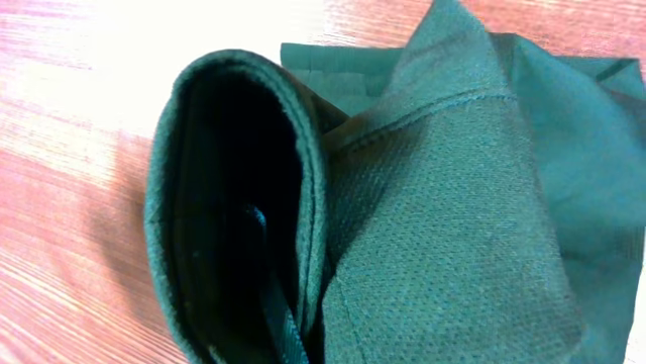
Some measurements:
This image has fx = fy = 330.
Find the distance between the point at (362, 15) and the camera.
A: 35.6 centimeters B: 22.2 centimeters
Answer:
B
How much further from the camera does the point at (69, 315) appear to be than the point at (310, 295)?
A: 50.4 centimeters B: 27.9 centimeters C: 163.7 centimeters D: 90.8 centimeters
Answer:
B
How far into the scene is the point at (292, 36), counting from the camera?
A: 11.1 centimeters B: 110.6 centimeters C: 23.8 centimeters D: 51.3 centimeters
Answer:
C
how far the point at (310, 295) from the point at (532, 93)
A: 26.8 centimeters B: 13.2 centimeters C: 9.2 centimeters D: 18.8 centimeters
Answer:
D
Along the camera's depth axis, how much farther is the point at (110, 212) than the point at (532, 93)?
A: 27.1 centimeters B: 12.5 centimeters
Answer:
B
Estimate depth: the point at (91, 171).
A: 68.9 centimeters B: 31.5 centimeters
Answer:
B
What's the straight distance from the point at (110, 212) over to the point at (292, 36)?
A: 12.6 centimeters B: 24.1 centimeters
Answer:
B
